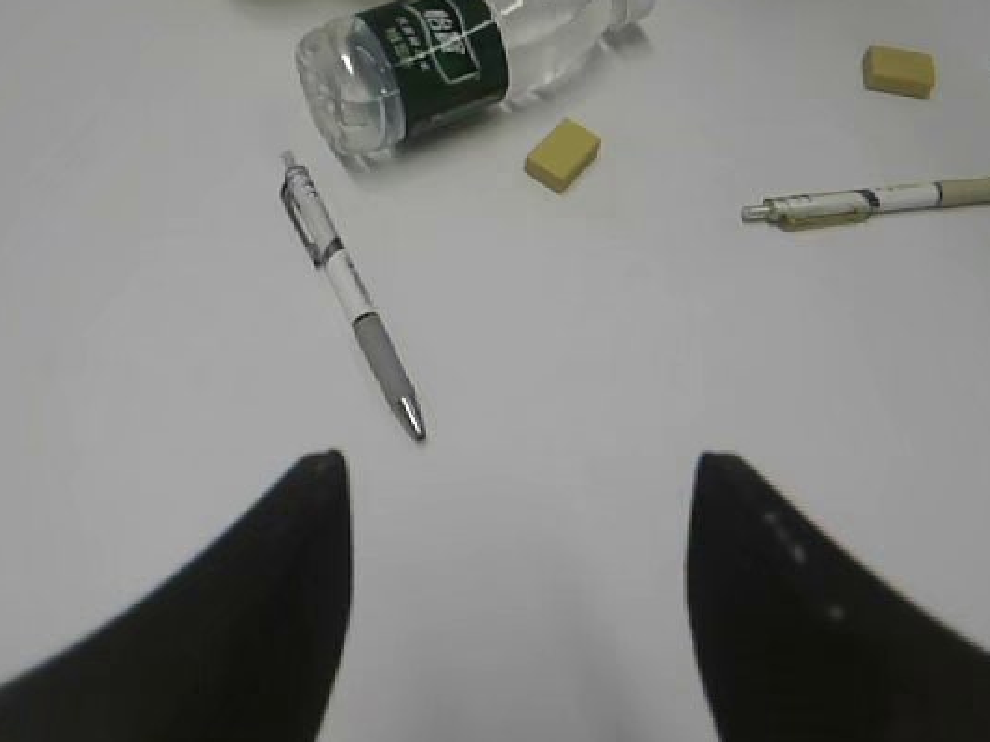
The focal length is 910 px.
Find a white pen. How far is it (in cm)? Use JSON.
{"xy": [888, 198], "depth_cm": 42.3}
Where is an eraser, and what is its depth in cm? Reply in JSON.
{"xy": [562, 155], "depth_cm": 41.8}
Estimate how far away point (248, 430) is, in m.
0.34
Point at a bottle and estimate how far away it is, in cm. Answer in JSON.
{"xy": [460, 45], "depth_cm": 39.5}
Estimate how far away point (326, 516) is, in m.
0.10
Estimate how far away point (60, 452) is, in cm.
33.5
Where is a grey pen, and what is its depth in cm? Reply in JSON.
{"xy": [354, 292], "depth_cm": 37.2}
